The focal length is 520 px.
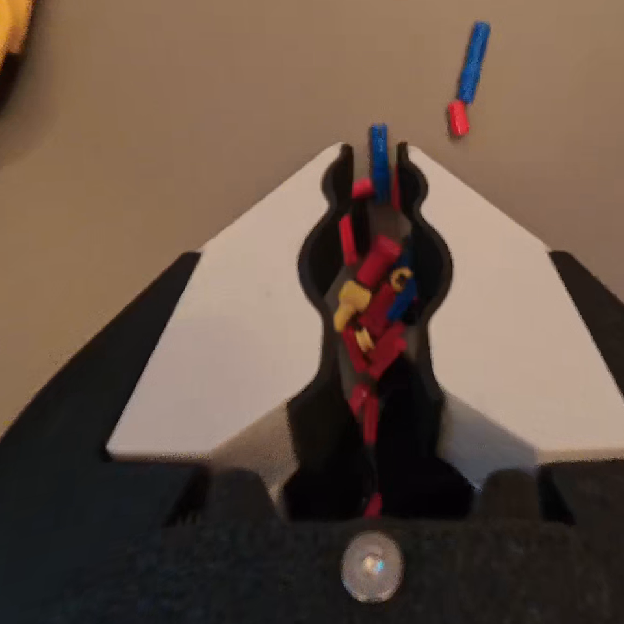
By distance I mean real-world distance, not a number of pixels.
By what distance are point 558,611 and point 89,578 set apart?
0.141 ft

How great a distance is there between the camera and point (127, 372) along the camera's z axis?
3.17 inches

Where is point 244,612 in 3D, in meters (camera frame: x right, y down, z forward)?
(-0.005, 0.025, 0.054)

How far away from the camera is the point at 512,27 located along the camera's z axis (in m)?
0.140

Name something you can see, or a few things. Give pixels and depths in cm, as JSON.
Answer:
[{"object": "blue pin", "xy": [378, 163], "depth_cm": 15.2}]

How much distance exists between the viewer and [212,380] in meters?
0.078

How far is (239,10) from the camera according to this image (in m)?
0.141

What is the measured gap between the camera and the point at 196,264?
0.316 ft

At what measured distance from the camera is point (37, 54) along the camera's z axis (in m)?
0.148

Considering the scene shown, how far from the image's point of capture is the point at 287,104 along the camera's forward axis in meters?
0.150

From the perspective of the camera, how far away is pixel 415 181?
0.373 ft

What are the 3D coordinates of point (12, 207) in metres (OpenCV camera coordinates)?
(-0.086, -0.034, 0.163)
